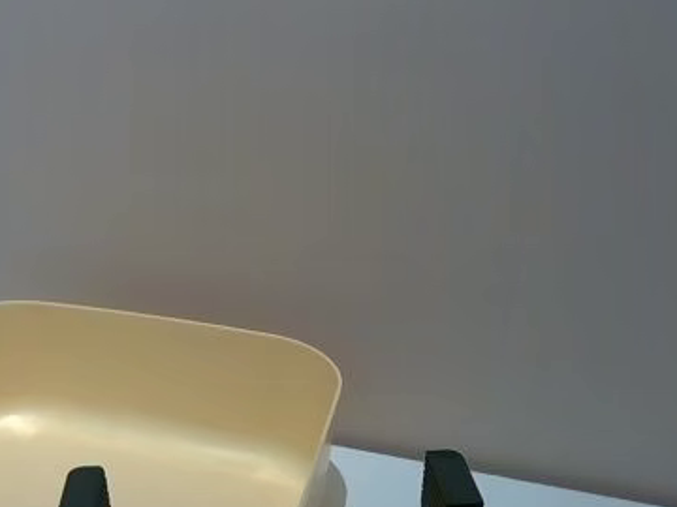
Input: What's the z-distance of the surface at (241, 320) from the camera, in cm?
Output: Maybe 46.0 cm.
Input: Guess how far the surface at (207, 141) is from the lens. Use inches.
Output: About 16.8 in.
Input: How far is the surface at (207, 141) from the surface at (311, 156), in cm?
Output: Straight line: 6.1 cm.
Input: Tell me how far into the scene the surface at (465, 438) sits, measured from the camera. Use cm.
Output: Somewhere near 46.0 cm.
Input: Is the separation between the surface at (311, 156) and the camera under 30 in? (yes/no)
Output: Yes
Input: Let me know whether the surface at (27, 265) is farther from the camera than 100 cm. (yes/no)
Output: No
